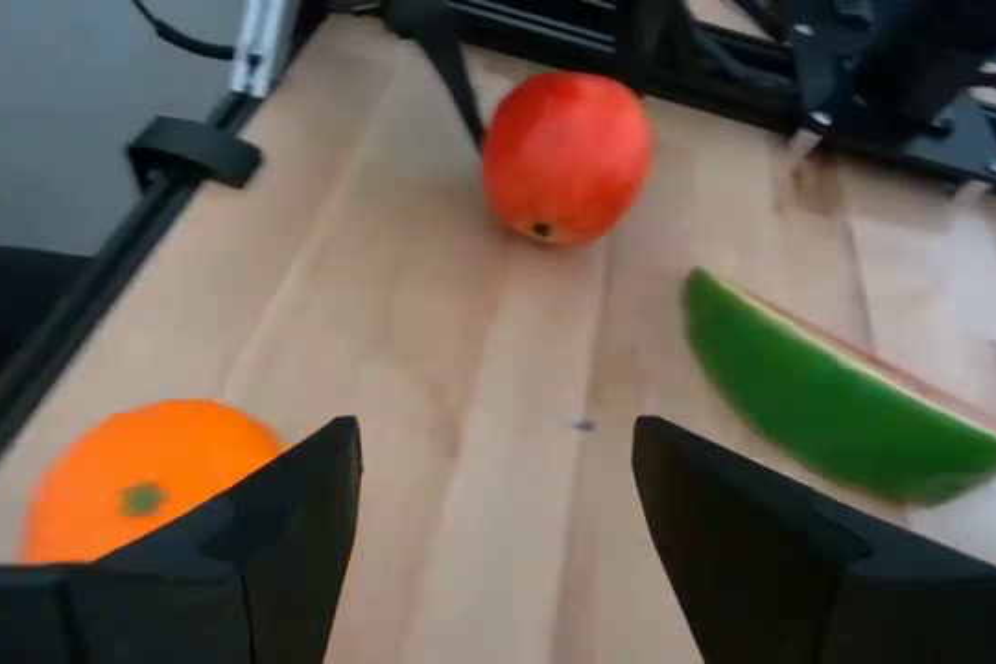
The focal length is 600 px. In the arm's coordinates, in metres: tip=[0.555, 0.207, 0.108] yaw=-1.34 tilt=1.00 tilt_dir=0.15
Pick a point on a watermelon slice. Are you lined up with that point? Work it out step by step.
Watermelon slice: pixel (840, 399)
Going straight down, the gripper lands at: (438, 591)
Offset right in the picture ~ 0.153 m
Offset up in the picture ~ 0.068 m
Picture right, in the arm's axes = (cos(yaw), sin(yaw)) = (cos(-1.34), sin(-1.34)) = (0.229, -0.973)
Picture up, in the arm's axes = (-sin(yaw), cos(yaw)) = (0.973, 0.229)
Move = offset right * picture right + offset up * picture up = 0.153 * (0.229, -0.973) + 0.068 * (0.973, 0.229) = (0.101, -0.133) m
New position = tip + move = (0.555, 0.207) + (0.101, -0.133) = (0.656, 0.074) m
Distance to move = sqrt(0.101**2 + (-0.133)**2) = 0.167 m
Lined up (within 0.02 m)? 0.167 >= 0.02, so no
